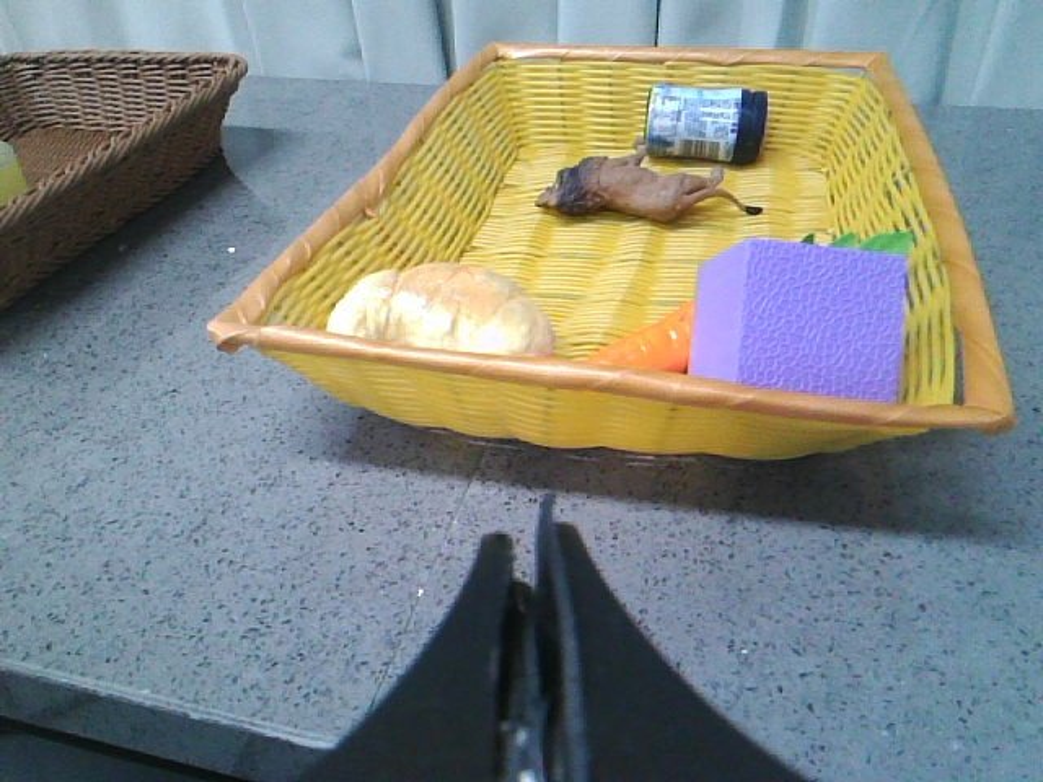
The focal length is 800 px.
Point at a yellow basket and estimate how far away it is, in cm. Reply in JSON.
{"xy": [849, 163], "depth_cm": 50.7}
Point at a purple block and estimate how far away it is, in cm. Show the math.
Pixel: (794, 316)
Endpoints: (698, 305), (901, 329)
Apparent span = √((901 - 698)² + (329 - 305)²) = 204 px
Actual span ≈ 7.6 cm
Depth = focal length × actual span / apparent span = 800 × 7.6 / 204 = 29.8 cm
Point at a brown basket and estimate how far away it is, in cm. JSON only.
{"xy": [147, 137], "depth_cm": 51.3}
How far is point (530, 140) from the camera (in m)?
0.595
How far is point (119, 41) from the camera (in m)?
0.839
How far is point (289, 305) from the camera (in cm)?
34.8
